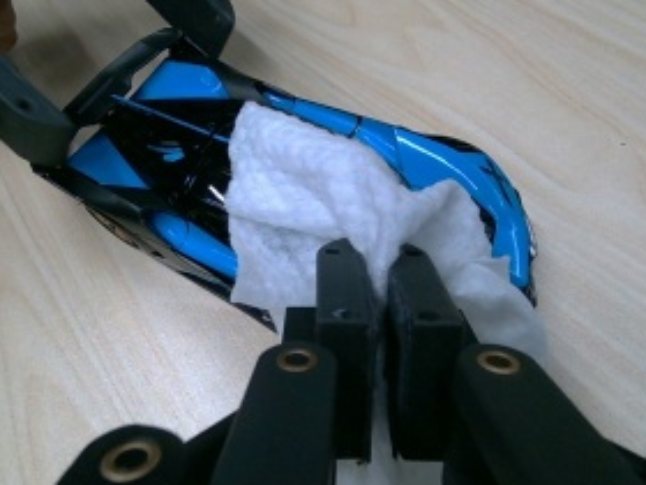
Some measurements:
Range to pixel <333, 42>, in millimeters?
Approximately 204 millimeters.
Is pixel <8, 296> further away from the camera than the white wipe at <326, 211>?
Yes.
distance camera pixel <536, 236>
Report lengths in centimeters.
Approximately 14.4 centimeters.
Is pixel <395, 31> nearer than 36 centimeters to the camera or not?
Yes.
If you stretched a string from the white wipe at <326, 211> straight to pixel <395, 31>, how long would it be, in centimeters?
Approximately 13.1 centimeters.
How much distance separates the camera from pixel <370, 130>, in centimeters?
Approximately 13.1 centimeters.
